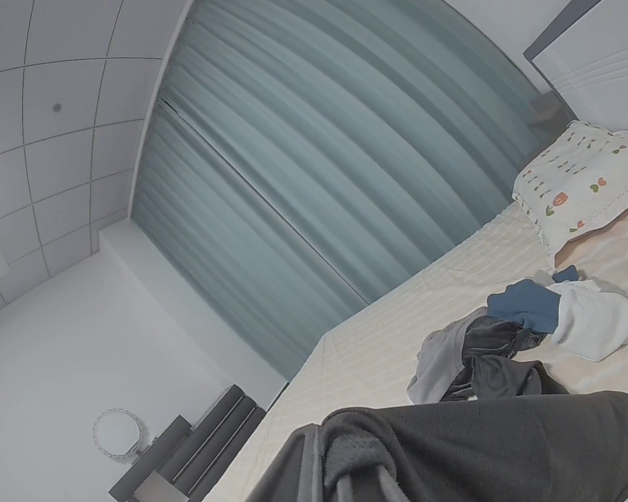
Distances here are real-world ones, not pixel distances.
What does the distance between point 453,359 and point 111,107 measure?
9.050 ft

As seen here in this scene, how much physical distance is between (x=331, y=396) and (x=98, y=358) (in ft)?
9.127

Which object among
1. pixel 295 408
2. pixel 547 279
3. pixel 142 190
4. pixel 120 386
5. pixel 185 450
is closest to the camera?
pixel 547 279

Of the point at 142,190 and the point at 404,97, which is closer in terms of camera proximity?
the point at 404,97

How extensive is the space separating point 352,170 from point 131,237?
2781mm

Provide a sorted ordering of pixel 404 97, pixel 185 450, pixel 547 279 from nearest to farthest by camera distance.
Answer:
pixel 547 279 < pixel 404 97 < pixel 185 450

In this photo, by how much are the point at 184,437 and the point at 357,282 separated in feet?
7.169

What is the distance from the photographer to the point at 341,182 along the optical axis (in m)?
1.750

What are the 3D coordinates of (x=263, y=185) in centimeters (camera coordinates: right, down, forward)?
(-38.1, -49.2, 202.4)

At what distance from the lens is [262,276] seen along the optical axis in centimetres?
243.4

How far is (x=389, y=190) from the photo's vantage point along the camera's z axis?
163.2cm

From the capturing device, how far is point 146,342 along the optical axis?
2.690m

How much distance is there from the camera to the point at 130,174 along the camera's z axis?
260.0 cm

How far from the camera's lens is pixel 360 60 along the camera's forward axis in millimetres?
1393

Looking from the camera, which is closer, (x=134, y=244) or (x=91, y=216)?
(x=91, y=216)

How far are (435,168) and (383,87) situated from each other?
541 millimetres

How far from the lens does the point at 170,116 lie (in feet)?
7.045

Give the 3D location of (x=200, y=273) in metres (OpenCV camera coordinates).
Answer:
(-1.265, 0.226, 2.880)

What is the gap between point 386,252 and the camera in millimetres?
1796

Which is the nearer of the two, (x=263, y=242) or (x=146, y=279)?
(x=263, y=242)

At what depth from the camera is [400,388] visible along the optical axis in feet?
2.276

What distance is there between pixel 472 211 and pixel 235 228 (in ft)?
6.013

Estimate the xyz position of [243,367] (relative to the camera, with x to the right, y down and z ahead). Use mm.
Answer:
(-811, 1302, 2840)
